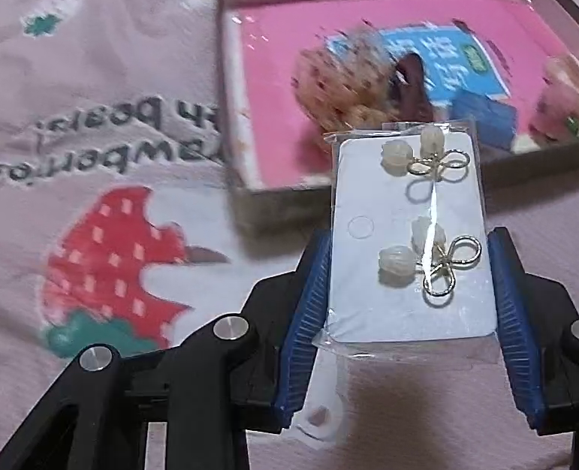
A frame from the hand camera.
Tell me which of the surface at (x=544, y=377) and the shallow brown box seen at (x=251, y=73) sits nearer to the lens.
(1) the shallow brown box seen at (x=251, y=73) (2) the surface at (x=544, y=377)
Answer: 2
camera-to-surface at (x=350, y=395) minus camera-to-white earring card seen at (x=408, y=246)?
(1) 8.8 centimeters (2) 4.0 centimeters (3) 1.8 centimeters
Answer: 1
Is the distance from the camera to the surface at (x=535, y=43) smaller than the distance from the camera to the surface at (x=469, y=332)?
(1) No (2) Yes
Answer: 1
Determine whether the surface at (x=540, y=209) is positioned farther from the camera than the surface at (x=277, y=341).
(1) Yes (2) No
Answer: 1
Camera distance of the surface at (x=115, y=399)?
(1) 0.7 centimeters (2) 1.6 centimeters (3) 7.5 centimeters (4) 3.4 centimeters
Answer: 3
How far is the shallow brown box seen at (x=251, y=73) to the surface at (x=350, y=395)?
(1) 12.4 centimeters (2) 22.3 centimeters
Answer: 2
